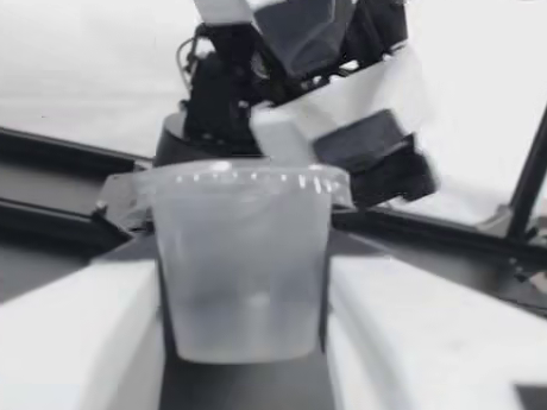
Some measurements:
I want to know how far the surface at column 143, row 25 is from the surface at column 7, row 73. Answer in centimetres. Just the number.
16.1
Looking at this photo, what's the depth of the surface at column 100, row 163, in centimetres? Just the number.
72.4
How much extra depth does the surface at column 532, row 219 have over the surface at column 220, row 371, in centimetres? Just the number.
30.6
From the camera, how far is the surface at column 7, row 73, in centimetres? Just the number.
84.4
